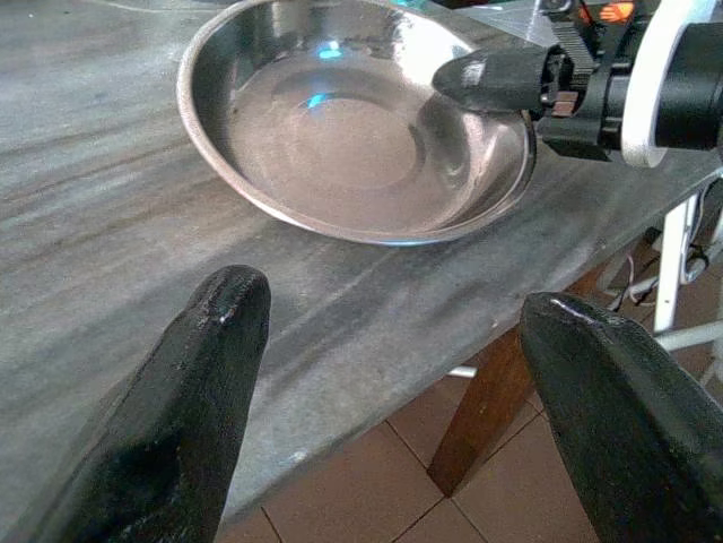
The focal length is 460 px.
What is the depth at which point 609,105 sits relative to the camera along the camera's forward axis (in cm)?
19.3

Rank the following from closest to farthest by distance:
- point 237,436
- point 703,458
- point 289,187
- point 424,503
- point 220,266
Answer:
point 703,458, point 237,436, point 220,266, point 289,187, point 424,503

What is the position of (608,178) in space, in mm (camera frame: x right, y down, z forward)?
(134, -49, 252)

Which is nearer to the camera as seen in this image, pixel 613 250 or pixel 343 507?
pixel 613 250

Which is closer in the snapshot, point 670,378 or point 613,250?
point 670,378

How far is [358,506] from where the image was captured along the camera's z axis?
808 mm

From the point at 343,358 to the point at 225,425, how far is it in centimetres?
8.6

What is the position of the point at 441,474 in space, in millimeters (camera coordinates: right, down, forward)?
(136, 370, 819)

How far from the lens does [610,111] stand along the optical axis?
7.64 inches

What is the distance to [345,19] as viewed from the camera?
0.264m

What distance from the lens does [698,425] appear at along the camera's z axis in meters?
0.061

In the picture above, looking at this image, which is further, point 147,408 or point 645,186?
point 645,186

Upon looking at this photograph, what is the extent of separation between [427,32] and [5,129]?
0.231 meters

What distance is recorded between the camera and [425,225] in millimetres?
214

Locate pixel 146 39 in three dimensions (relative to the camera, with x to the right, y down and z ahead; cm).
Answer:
(-15.8, -16.5, 33.1)

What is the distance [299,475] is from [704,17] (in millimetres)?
231

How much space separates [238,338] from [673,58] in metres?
0.194

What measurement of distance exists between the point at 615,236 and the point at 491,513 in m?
0.765

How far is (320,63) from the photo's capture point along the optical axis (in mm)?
270

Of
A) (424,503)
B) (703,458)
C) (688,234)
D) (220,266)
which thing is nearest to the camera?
(703,458)

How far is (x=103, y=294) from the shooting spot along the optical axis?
167mm

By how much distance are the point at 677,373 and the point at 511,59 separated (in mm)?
199

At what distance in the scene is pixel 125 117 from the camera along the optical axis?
0.252 meters
